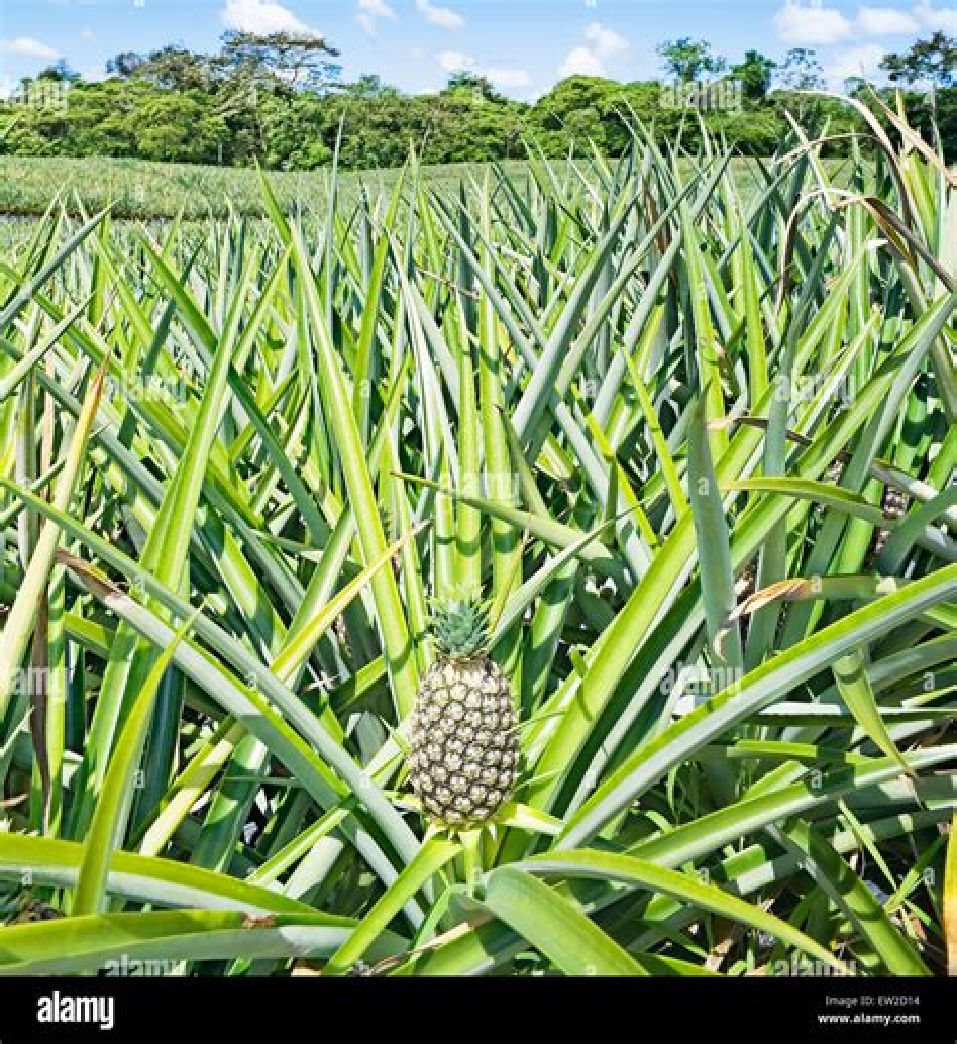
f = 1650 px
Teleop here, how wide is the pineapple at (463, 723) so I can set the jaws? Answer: 11.9cm
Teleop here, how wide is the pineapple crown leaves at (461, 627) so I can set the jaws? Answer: 7.2cm
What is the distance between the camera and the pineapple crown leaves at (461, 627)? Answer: 188.3cm
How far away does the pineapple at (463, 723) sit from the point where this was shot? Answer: 186.9cm
